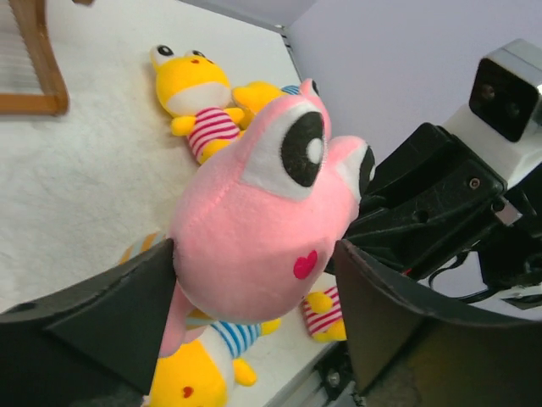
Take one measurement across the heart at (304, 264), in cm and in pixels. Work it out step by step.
Real size: about 1.3 cm
Endpoints: (298, 278), (311, 251)
Apparent size = sqrt((311 - 298)^2 + (278 - 251)^2) = 30 px
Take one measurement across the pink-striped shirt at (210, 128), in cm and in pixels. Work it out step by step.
Real size: about 7.3 cm
Endpoints: (188, 142), (229, 117)
Apparent size = sqrt((229 - 188)^2 + (142 - 117)^2) = 48 px
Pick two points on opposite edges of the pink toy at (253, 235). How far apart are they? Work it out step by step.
Real size: about 7.3 cm
Endpoints: (196, 174), (307, 293)
Apparent size = sqrt((307 - 196)^2 + (293 - 174)^2) = 163 px
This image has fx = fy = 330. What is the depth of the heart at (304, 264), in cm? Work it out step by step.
Distance from the camera = focal length * real size / apparent size = 330 * 1.3 / 30 = 14.3 cm
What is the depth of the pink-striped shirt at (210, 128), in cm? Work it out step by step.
Distance from the camera = focal length * real size / apparent size = 330 * 7.3 / 48 = 50.2 cm
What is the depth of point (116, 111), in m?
0.457
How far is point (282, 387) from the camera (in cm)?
49.9
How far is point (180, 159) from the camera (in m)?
0.508
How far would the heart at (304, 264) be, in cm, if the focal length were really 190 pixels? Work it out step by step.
Distance from the camera = focal length * real size / apparent size = 190 * 1.3 / 30 = 8.2 cm
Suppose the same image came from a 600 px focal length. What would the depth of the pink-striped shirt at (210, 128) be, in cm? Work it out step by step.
Distance from the camera = focal length * real size / apparent size = 600 * 7.3 / 48 = 91.2 cm
